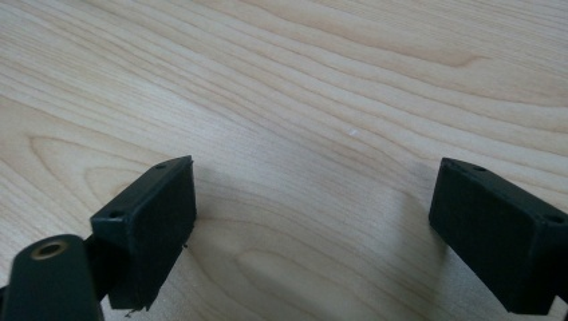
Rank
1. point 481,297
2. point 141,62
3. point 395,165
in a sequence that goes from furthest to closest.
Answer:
1. point 141,62
2. point 395,165
3. point 481,297

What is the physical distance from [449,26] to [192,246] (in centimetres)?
15.8

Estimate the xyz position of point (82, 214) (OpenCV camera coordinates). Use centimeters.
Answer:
(-7.2, 1.9, 10.3)

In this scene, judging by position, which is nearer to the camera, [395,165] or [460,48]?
[395,165]

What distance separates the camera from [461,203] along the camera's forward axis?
0.251 ft

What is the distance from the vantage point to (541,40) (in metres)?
0.141

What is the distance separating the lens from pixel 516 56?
0.446ft

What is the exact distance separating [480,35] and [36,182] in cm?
20.6

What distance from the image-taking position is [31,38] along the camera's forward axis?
145mm

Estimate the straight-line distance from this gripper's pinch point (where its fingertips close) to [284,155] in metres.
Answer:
0.012

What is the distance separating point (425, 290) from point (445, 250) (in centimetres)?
1.5

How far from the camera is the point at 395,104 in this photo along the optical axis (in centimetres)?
12.4

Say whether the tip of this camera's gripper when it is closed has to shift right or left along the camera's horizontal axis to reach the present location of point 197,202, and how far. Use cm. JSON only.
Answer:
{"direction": "left", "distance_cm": 4.0}

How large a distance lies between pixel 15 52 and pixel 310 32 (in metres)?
0.144

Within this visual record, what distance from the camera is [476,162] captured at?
0.363 feet

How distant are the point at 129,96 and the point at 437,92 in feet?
0.442

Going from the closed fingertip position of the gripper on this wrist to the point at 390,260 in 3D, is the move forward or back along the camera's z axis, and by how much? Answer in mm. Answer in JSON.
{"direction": "back", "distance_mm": 17}

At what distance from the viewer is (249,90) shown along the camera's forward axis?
12.8 cm

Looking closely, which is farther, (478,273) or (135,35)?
(135,35)

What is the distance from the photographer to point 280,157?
113 mm

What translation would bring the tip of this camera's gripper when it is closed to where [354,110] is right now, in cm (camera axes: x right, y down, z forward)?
(2.1, -2.8, 1.0)

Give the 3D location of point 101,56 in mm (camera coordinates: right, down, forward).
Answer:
(-88, -50, 139)

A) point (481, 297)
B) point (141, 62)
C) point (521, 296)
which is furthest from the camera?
point (141, 62)

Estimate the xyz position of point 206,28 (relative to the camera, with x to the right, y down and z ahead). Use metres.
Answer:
(-0.039, -0.067, 0.147)

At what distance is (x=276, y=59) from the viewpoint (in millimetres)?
136

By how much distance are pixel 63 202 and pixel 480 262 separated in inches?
5.24

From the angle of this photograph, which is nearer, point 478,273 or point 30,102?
point 478,273
